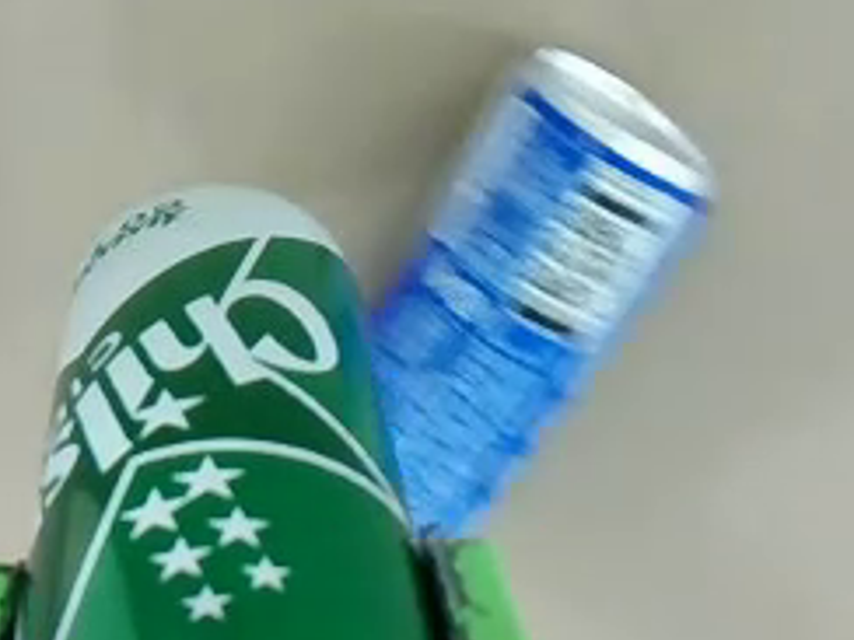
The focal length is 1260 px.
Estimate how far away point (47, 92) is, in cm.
31.0
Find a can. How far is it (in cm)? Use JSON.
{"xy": [575, 197], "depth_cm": 26.0}
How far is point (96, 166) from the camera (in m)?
0.318
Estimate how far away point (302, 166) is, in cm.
31.5
